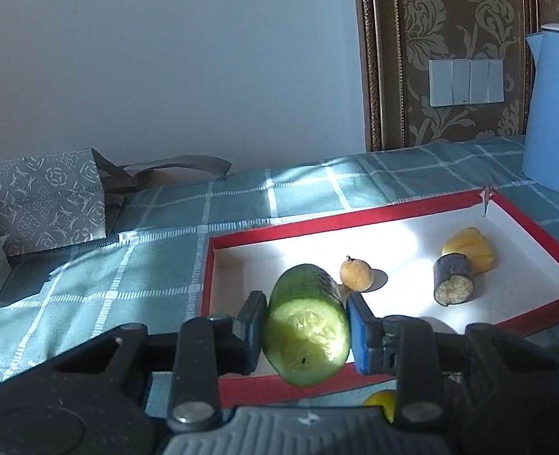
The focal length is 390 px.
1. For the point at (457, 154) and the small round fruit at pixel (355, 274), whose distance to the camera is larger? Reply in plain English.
From the camera's viewpoint, the farther of the point at (457, 154) and the small round fruit at pixel (355, 274) is the point at (457, 154).
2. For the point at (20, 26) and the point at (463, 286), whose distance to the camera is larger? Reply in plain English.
From the camera's viewpoint, the farther of the point at (20, 26) and the point at (463, 286) is the point at (20, 26).
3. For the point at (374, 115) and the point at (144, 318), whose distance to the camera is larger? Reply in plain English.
From the camera's viewpoint, the farther of the point at (374, 115) and the point at (144, 318) is the point at (374, 115).
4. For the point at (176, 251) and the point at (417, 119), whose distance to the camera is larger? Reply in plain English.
From the camera's viewpoint, the farther of the point at (176, 251) and the point at (417, 119) is the point at (417, 119).
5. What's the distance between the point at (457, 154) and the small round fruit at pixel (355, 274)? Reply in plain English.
From the point at (457, 154) to the small round fruit at pixel (355, 274) it is 0.377 meters.
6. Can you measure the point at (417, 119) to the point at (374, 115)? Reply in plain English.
The distance separating the point at (417, 119) and the point at (374, 115) is roughly 0.093 meters.
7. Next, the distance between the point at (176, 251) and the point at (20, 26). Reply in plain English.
In the real scene, the point at (176, 251) and the point at (20, 26) are separated by 0.608 meters, point to point.
